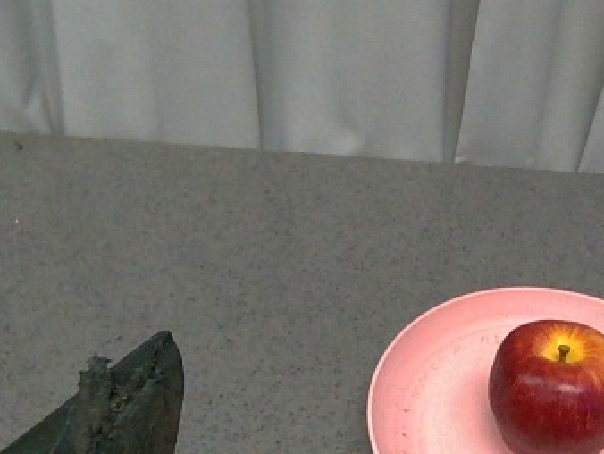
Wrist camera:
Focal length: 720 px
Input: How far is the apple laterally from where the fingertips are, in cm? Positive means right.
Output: +7.1
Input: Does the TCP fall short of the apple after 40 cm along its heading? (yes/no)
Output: no
